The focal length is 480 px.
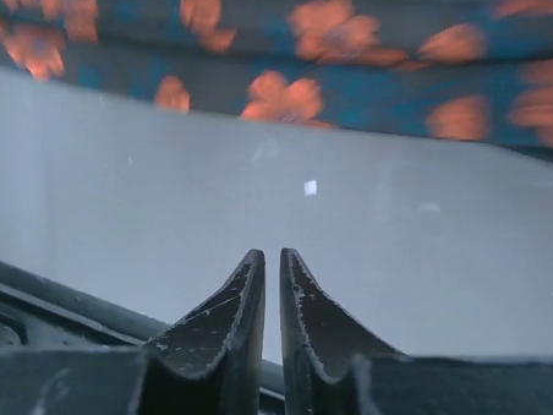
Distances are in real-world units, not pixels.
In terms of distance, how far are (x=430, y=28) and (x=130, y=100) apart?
0.572 feet

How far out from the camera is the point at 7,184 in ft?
1.146

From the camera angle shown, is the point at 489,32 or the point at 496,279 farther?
the point at 496,279

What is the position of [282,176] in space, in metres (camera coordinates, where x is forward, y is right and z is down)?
(0.261, 0.003, -0.017)

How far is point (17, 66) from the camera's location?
12.20 inches

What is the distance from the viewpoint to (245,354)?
7.6 cm

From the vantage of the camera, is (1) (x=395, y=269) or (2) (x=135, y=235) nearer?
(1) (x=395, y=269)

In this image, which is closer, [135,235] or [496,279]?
[496,279]

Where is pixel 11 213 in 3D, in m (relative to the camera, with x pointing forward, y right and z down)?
(0.358, -0.197, 0.004)

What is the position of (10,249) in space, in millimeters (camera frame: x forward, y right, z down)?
(370, -204, 32)

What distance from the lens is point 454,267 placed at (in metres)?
0.239

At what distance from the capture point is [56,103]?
0.309m

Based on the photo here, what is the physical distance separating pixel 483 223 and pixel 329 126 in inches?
3.42

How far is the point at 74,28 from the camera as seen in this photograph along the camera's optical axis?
28.0 centimetres

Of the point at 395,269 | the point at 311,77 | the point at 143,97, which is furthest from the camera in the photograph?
the point at 143,97

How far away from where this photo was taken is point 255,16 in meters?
0.237

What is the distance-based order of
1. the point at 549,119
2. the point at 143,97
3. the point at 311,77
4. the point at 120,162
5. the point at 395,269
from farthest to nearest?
the point at 120,162
the point at 143,97
the point at 395,269
the point at 311,77
the point at 549,119

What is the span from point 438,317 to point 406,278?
2.6cm

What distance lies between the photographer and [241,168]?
0.883 feet

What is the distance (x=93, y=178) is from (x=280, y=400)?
189mm

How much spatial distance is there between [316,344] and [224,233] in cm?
21.2

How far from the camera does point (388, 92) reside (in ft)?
0.697
